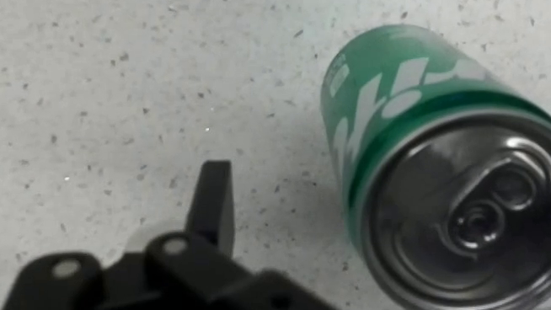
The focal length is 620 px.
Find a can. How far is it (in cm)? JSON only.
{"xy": [465, 179], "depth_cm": 14.5}
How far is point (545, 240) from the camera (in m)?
0.149
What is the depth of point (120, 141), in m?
0.237
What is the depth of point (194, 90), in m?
0.234
